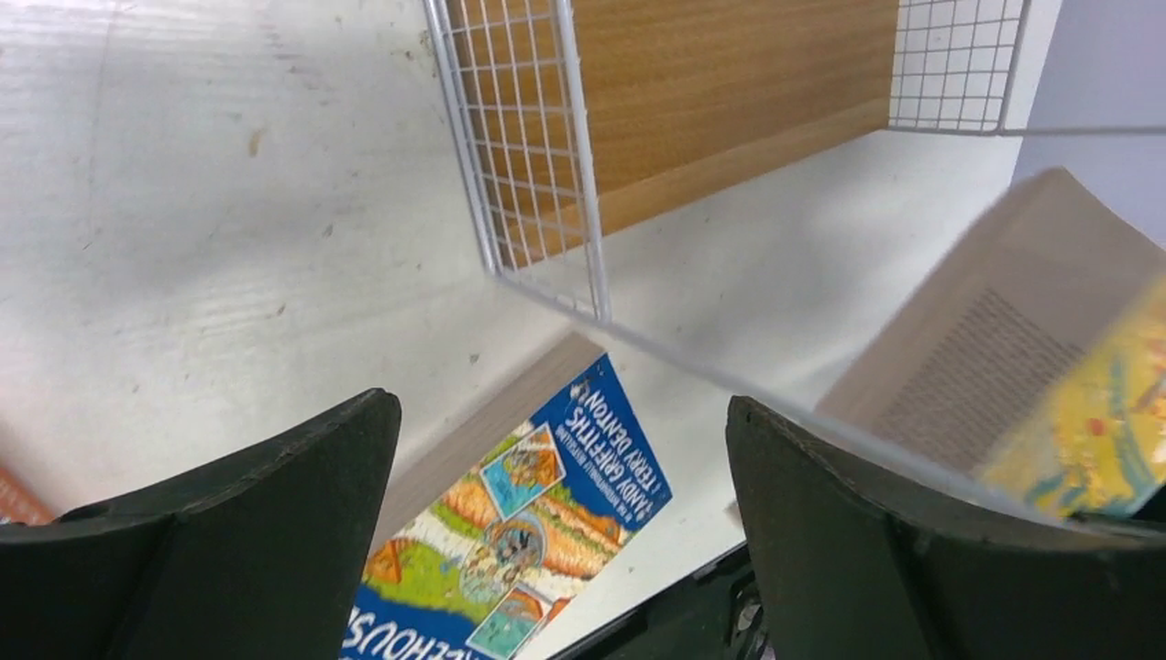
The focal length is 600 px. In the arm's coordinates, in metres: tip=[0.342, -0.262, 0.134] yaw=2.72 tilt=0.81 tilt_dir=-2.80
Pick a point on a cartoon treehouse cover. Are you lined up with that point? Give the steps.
Cartoon treehouse cover: pixel (491, 560)
Where the gripper would land if lowered straight down: (388, 292)
Error right in the image ≈ 0.028 m
Error up in the image ≈ -0.134 m
Image right, in the arm's axes = (cos(yaw), sin(yaw)) = (cos(2.72), sin(2.72)) = (-0.912, 0.409)
Image up, in the arm's axes = (-sin(yaw), cos(yaw)) = (-0.409, -0.912)
Move = error right · image right + error up · image up = 0.028 · (-0.912, 0.409) + (-0.134) · (-0.409, -0.912) = (0.029, 0.134) m
Target = tip + move = (0.342, -0.262) + (0.029, 0.134) = (0.371, -0.128) m
Length of the move = √(0.029² + 0.134²) = 0.137 m
Lined up (within 0.02 m)? 0.137 ≥ 0.02, so no
